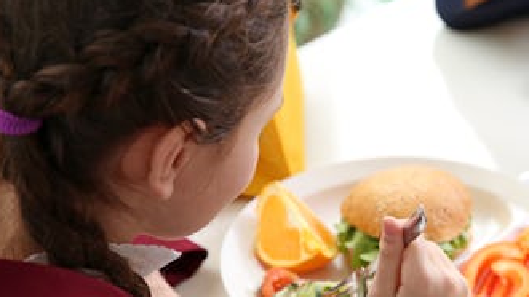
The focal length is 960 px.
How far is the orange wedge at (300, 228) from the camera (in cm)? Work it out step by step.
Edges: (280, 183), (280, 268)
Real size ≈ 9.7 cm
Apparent size = 268 - 183 = 85 px
Depth = focal length · real size / apparent size = 960 · 9.7 / 85 = 109.6 cm
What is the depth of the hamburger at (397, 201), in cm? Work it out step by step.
Edges: (340, 216), (472, 216)
Real size ≈ 14.8 cm
Apparent size = 472 - 340 = 132 px
Depth = focal length · real size / apparent size = 960 · 14.8 / 132 = 107.6 cm
